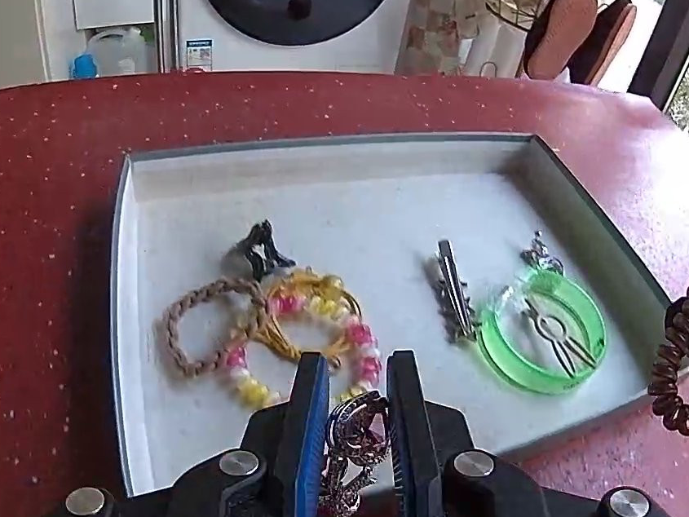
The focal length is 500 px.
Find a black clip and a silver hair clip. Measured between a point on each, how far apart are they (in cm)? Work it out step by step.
Black clip: at (260, 247), depth ≈ 27.0 cm
Silver hair clip: at (452, 292), depth ≈ 27.2 cm
Offset across the image ≈ 10.7 cm
Depth offset = 27.2 − 27.0 = 0.2 cm
Distance = √(offset across the image² + depth offset²) = √(10.7² + 0.2²) = 10.7 cm
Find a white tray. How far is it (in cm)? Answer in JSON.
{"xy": [125, 251], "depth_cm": 24.3}
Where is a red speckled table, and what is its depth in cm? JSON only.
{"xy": [28, 186], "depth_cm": 29.6}
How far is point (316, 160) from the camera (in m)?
0.321
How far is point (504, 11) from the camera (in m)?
1.008
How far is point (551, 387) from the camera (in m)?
0.237
